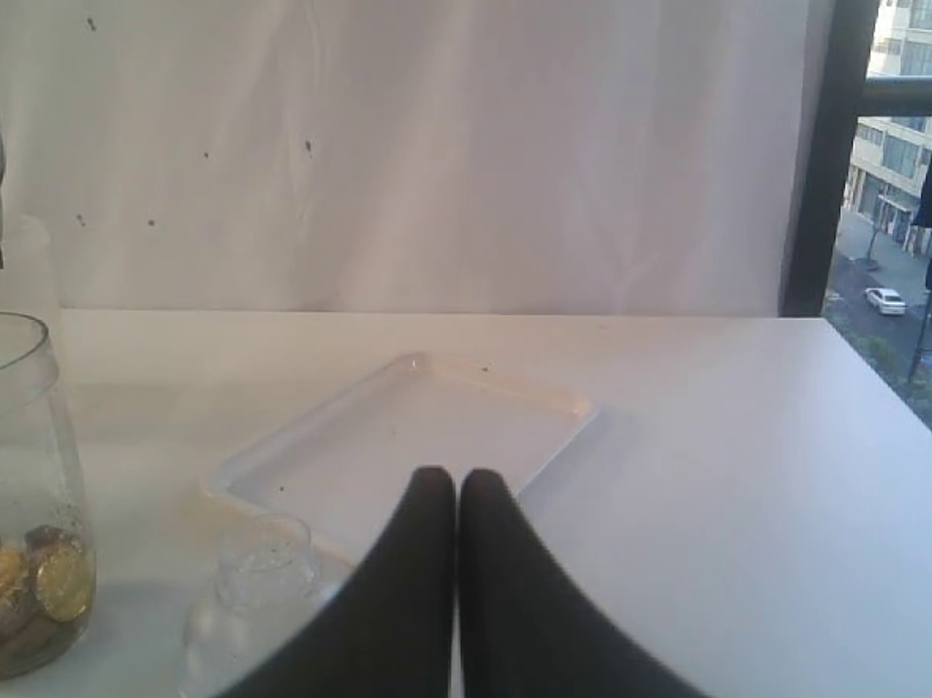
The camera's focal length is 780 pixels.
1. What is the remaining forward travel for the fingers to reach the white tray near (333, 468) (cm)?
34.8 centimetres.
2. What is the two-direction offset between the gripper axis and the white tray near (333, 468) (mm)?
Left 71 millimetres, down 184 millimetres.
